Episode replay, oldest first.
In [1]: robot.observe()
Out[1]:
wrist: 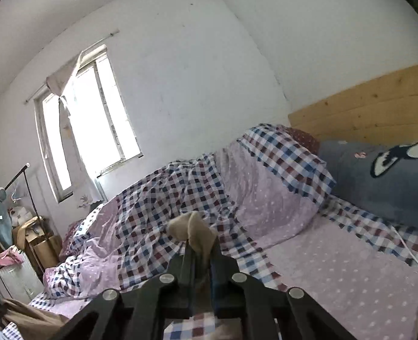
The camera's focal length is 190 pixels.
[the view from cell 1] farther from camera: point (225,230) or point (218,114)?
point (218,114)

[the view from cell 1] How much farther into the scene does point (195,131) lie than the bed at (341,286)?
40.9 inches

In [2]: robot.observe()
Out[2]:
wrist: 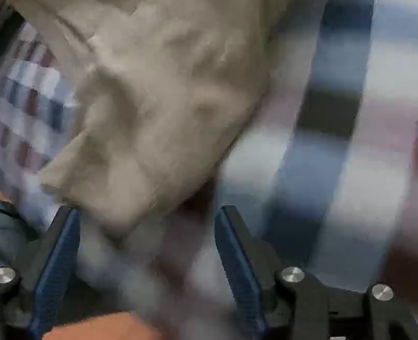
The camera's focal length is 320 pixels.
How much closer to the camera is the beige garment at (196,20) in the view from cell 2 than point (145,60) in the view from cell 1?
43.0 inches

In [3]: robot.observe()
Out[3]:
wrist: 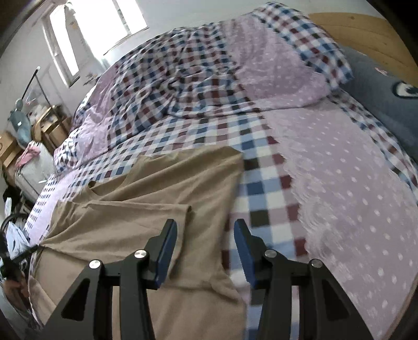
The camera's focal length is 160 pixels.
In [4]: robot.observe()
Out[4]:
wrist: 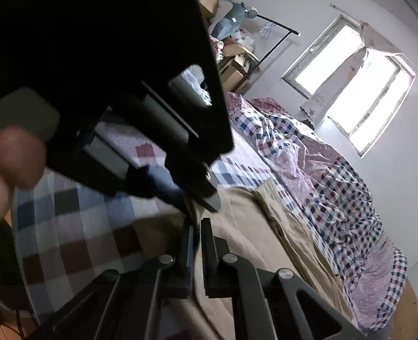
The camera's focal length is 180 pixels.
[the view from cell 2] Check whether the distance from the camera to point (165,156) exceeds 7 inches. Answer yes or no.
no

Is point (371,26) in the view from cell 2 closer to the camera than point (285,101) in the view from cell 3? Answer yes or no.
yes

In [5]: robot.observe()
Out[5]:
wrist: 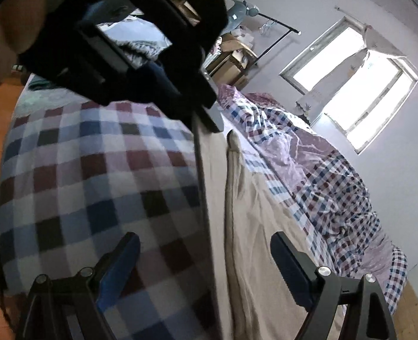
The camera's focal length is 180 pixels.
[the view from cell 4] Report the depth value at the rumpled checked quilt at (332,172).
29.9 inches

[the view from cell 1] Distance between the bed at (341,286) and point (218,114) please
48.2 inches

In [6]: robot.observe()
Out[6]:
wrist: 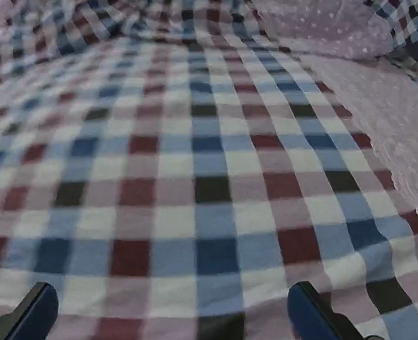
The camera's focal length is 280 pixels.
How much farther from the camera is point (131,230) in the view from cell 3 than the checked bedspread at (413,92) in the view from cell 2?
4.7 inches

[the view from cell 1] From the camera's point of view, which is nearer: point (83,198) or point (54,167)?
point (83,198)

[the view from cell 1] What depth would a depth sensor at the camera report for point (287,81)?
45.9 inches

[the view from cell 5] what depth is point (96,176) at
5.3 inches

